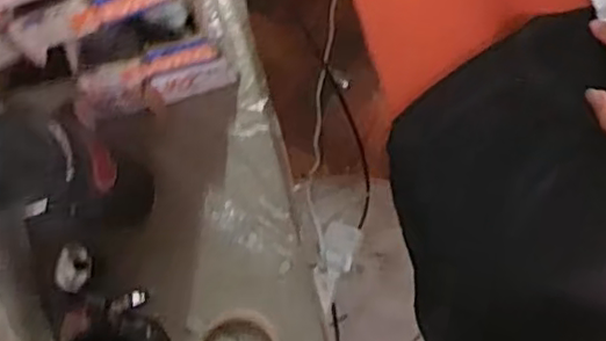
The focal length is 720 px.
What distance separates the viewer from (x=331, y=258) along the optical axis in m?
0.890

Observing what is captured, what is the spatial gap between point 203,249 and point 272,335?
11.6 cm

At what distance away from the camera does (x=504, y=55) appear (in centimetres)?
61.9

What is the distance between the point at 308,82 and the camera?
1558 millimetres

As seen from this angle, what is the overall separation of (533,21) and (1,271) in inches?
21.21

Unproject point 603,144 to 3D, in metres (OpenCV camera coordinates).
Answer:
(0.251, -0.022, 0.599)

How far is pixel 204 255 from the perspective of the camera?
769 mm

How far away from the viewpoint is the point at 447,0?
635 millimetres

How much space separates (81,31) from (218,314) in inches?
12.44

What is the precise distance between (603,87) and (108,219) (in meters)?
0.501

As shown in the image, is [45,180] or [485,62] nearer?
[45,180]

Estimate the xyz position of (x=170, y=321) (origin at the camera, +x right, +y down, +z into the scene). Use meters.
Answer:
(-0.138, 0.158, 0.756)

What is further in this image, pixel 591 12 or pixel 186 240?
pixel 186 240

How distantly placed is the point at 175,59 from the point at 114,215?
0.645ft

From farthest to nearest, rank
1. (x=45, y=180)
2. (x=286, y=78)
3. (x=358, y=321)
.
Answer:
1. (x=286, y=78)
2. (x=358, y=321)
3. (x=45, y=180)

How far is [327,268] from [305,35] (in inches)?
30.69

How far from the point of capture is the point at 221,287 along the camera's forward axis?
760mm

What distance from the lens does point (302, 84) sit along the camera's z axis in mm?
1555

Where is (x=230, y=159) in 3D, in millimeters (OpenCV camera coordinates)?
(-77, -12, 771)

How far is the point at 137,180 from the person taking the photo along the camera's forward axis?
77.4cm

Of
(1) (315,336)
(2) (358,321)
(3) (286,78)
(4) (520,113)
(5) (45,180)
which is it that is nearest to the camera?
(5) (45,180)

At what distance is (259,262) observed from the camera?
76.3 centimetres
